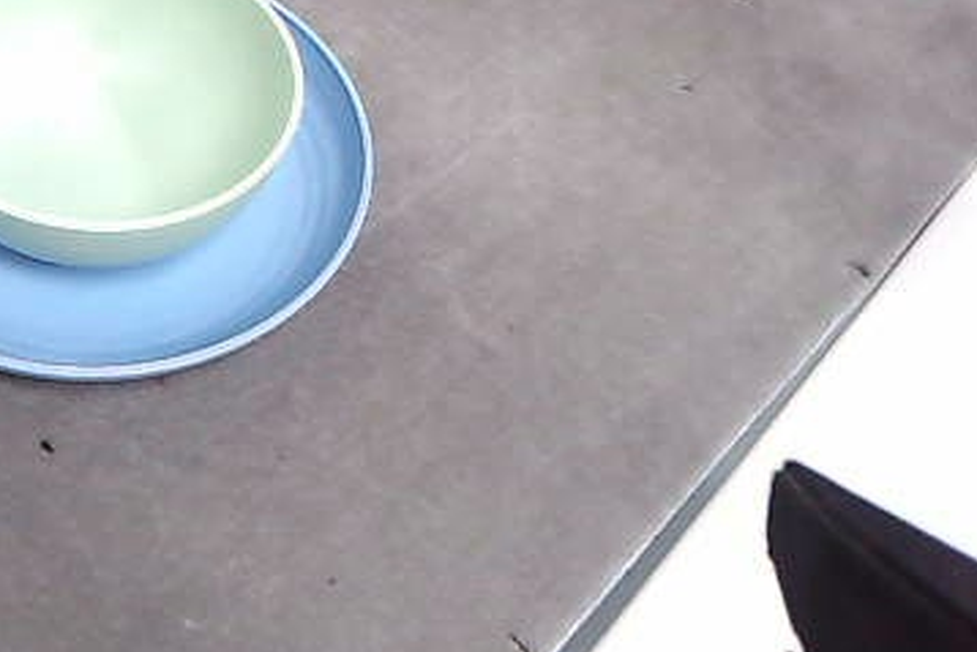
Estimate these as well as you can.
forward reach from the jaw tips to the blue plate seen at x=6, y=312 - 26.9 centimetres
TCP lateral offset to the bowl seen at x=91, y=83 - left by 8.6 centimetres
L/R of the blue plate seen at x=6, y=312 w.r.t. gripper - left
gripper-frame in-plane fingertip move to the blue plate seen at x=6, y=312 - left by 10.4 centimetres / down by 10.6 centimetres
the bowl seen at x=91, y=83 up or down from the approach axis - down
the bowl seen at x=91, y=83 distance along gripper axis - 34.8 centimetres
